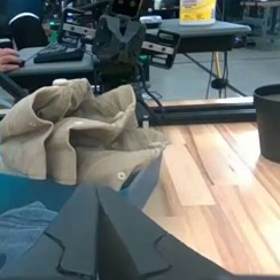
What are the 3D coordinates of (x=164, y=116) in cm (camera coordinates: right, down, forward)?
(4.6, -4.8, 79.3)

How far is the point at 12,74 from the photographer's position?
3.556 ft

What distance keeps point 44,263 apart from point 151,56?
1.822ft

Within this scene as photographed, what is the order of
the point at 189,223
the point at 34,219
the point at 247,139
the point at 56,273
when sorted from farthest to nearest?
the point at 247,139, the point at 189,223, the point at 34,219, the point at 56,273

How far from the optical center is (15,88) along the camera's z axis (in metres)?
0.73

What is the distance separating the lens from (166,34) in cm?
57.7

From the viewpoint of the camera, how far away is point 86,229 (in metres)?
0.07

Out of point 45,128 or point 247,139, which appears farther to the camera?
point 247,139

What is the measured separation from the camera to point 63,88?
40.3cm

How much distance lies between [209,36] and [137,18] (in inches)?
21.23

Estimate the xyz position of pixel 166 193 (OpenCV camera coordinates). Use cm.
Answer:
(3.1, 7.1, 51.5)

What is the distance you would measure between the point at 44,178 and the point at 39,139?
42 mm

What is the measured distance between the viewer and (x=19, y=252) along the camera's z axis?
17.6cm

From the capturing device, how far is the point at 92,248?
6.8 cm

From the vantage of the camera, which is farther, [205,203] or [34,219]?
[205,203]

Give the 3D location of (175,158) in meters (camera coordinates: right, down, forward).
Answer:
(0.052, 0.030, 0.620)

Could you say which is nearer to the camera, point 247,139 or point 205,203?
point 205,203

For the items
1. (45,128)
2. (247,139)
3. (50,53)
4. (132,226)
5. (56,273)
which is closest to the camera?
(56,273)

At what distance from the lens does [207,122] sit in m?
0.79

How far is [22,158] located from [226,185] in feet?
0.94

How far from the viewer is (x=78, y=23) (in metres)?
0.56

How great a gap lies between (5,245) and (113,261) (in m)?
0.12

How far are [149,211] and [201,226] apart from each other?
64mm
